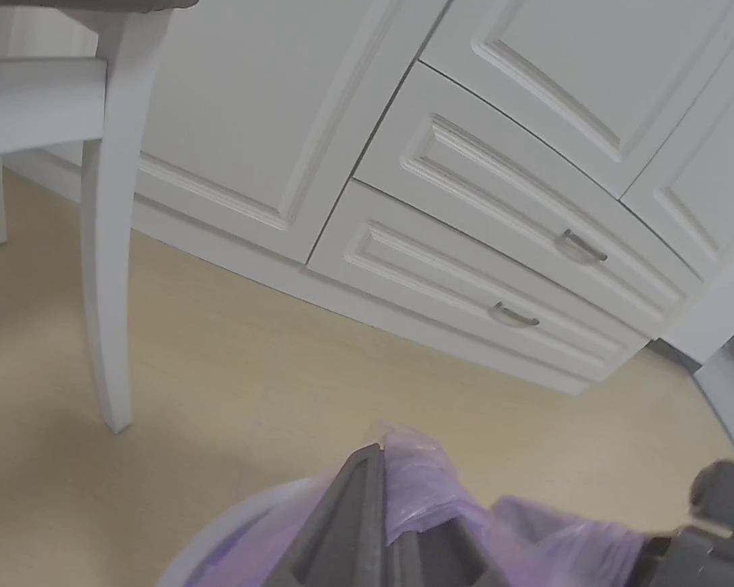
<question>farther from camera: pixel (576, 170) than pixel (550, 59)? (yes/no)</question>
<answer>Yes.</answer>
<question>Determine whether pixel (664, 219) is located at a distance greater than 0.3m from the camera. (yes/no)</question>
<answer>Yes.</answer>
<question>How far back from the lens is pixel (337, 305) (meters)?</question>
<answer>0.654m.</answer>
<question>What is the distance between the camera and pixel (606, 511) (meters)?</question>
<answer>0.579m.</answer>
<question>How far is pixel (202, 84) located from pixel (550, 59) (meters)?</question>
<answer>0.468m.</answer>
<question>please estimate depth for pixel (567, 297)
In meters, please.</question>
<answer>0.613m.</answer>
<question>What's the z-distance of pixel (202, 84) from the camera (meters)?</question>
<answer>0.402m.</answer>
